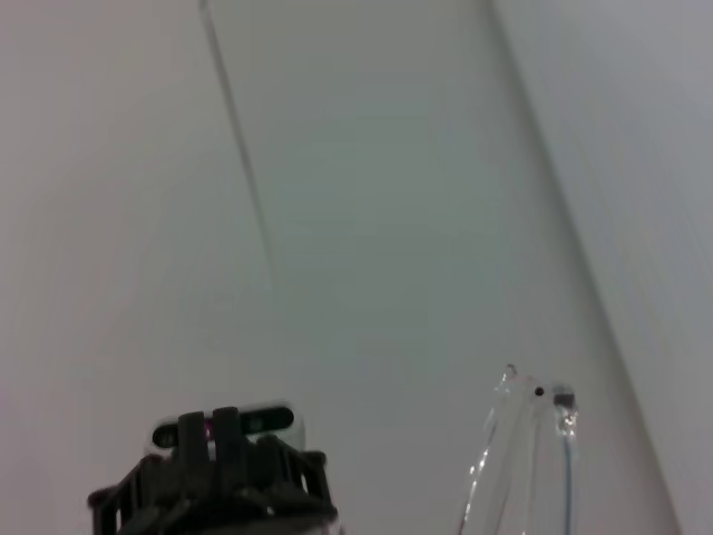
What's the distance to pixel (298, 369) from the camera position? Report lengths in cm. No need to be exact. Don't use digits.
Seventy-seven centimetres.

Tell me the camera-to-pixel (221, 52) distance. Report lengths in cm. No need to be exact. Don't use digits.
Eighty-one centimetres.

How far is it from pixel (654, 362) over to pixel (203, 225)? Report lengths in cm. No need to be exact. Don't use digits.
Fifty-two centimetres.

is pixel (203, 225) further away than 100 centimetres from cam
No.

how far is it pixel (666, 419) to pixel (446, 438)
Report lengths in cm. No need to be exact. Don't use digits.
Twenty-four centimetres.

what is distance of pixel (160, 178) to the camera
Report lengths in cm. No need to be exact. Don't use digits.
Seventy-eight centimetres.

